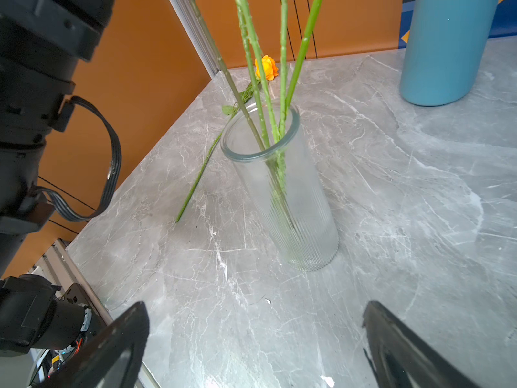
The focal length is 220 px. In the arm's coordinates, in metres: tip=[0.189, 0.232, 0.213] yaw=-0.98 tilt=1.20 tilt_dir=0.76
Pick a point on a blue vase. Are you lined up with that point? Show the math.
Blue vase: pixel (449, 26)
Going straight down, the gripper lands at: (327, 352)
Offset right in the picture ~ 0.241 m
Offset up in the picture ~ 0.303 m
Picture right, in the arm's axes = (cos(yaw), sin(yaw)) = (cos(-0.98), sin(-0.98)) = (0.557, -0.830)
Picture up, in the arm's axes = (-sin(yaw), cos(yaw)) = (0.830, 0.557)
Move = offset right * picture right + offset up * picture up = 0.241 * (0.557, -0.830) + 0.303 * (0.830, 0.557) = (0.386, -0.031) m
Target = tip + move = (0.189, 0.232) + (0.386, -0.031) = (0.575, 0.201) m
Distance to move = sqrt(0.386**2 + (-0.031)**2) = 0.387 m
Lined up (within 0.02 m)? 0.387 >= 0.02, so no
